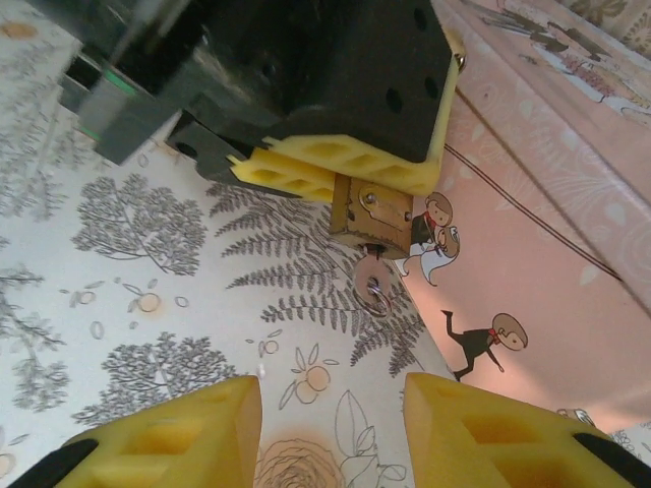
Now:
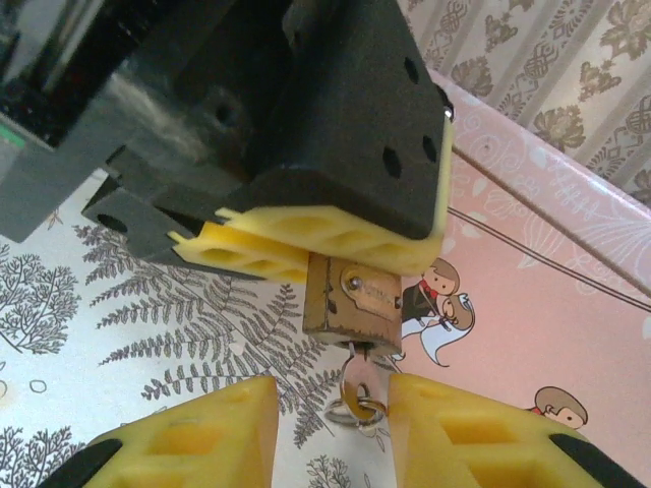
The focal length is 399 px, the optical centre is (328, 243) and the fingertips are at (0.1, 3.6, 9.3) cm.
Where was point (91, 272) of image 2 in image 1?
[213, 206]
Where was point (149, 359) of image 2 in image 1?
[265, 287]
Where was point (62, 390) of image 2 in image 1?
[200, 307]
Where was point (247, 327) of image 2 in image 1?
[349, 266]
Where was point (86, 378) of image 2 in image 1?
[217, 299]
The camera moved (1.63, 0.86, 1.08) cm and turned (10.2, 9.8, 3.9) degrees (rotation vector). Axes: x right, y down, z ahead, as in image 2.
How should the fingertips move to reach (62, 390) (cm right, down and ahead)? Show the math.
In image 1: (200, 307)
Lens distortion: small
With the camera's turn undone = (200, 307) rotated by (-10.2, -9.8, -3.9) degrees = (118, 403)
Parallax in x = 118 - 62 = 56 px
Pixels from centre = 118 - 328 = -210 px
Depth = (focal length * move right - pixels from centre * move ahead) / parallax = (399 * 1.63 - (-210) * 1.08) / 56 = (650.37 - (-226.8)) / 56 = 877.17 / 56 = 15.7 cm
Right of the camera ~ -10.6 cm
Down from the camera ~ 5.9 cm
From the fingertips = (right, down, depth) - fingertips = (-10.6, 5.9, 15.7) - (0.1, 3.6, 9.3) = (-10.7, 2.3, 6.4) cm
Between the fingers? no
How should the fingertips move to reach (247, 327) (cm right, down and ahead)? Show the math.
In image 1: (349, 266)
Lens distortion: small
With the camera's turn undone = (349, 266) rotated by (-10.2, -9.8, -3.9) degrees = (284, 340)
Parallax in x = 284 - 247 = 37 px
Pixels from centre = 284 - 328 = -44 px
Depth = (focal length * move right - pixels from centre * move ahead) / parallax = (399 * 1.63 - (-44) * 1.08) / 37 = (650.37 - (-47.52)) / 37 = 697.89 / 37 = 18.9 cm
Right of the camera = (x - centre x) * depth / focal length = (247 - 328) * 18.9 / 399 = -3.8 cm
Down from the camera = (y - centre y) * depth / focal length = (327 - 243) * 18.9 / 399 = 4.0 cm
From the fingertips = (right, down, depth) - fingertips = (-3.8, 4.0, 18.9) - (0.1, 3.6, 9.3) = (-3.9, 0.4, 9.6) cm
Between the fingers? no
